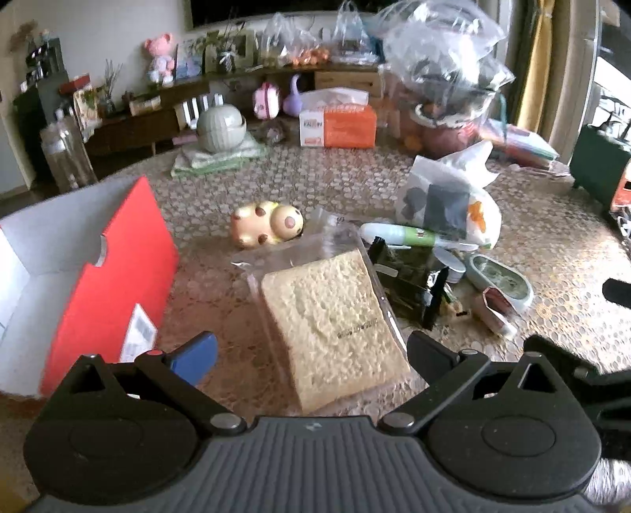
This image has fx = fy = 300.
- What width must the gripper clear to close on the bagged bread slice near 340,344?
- Edge to edge, the bagged bread slice near 340,344 spans 7.2 centimeters.
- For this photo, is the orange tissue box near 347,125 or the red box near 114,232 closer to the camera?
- Comparing how far the orange tissue box near 347,125 and the red box near 114,232 are from the camera, the nearer is the red box.
